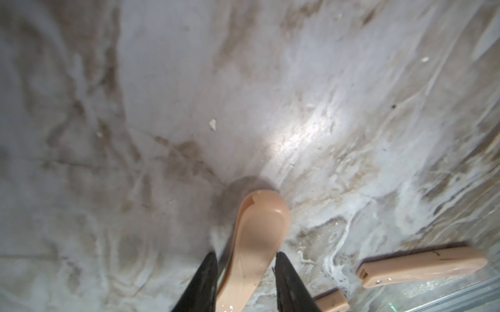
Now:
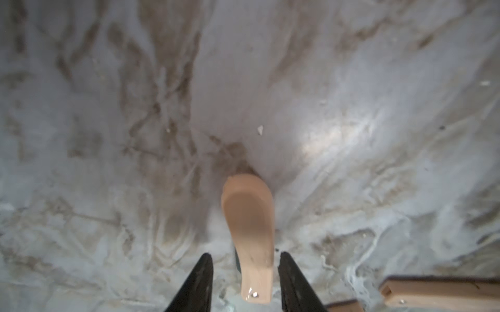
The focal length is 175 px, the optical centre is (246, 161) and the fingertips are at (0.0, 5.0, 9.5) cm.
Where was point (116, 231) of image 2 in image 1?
[54, 267]
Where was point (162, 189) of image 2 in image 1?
[106, 207]
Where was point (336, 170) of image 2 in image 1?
[301, 161]
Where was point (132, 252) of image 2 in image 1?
[82, 288]
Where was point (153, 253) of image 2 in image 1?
[109, 284]
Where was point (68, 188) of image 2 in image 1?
out of view
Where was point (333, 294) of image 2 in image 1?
[315, 288]
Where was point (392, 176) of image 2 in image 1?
[354, 160]
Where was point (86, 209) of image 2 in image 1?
[6, 246]
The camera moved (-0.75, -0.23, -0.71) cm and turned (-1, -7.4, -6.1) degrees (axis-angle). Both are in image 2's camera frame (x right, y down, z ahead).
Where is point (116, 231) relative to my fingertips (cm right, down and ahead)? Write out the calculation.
In image 1: (54, 267)
Lens distortion: small
Without the rotation = (54, 267) rotated by (1, 7.4, 6.1) degrees = (91, 233)
Parallax in x = 91 - 116 = -25 px
Pixels from centre = 91 - 246 = -155 px
Depth = (focal length * move right - pixels from centre * move ahead) / parallax = (175 * (-0.75) - (-155) * (-0.71)) / (-25) = (-131.25 - 110.05) / (-25) = -241.3 / (-25) = 9.7 cm
Right of the camera ≈ -7.2 cm
Down from the camera ≈ 3.6 cm
From the fingertips = (right, down, depth) - fingertips = (-7.2, 3.6, 9.7) - (0.0, 5.0, 9.5) = (-7.2, -1.4, 0.2) cm
Is that point where the fingertips would close? no
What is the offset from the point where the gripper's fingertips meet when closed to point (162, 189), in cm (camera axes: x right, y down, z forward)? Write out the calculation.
In image 1: (106, 207)
Lens distortion: small
Without the rotation = (106, 207) rotated by (1, 7.4, 6.1) degrees = (137, 187)
Parallax in x = 137 - 162 = -25 px
Pixels from centre = 137 - 246 = -109 px
Depth = (focal length * move right - pixels from centre * move ahead) / parallax = (175 * (-0.75) - (-109) * (-0.71)) / (-25) = (-131.25 - 77.39) / (-25) = -208.64 / (-25) = 8.3 cm
Right of the camera = (x - centre x) * depth / focal length = (162 - 246) * 8.3 / 175 = -4.0 cm
Down from the camera = (y - centre y) * depth / focal length = (189 - 161) * 8.3 / 175 = 1.3 cm
From the fingertips = (right, down, depth) - fingertips = (-4.0, 1.3, 8.3) - (0.0, 5.0, 9.5) = (-4.0, -3.7, -1.2) cm
Is that point where the fingertips would close? no
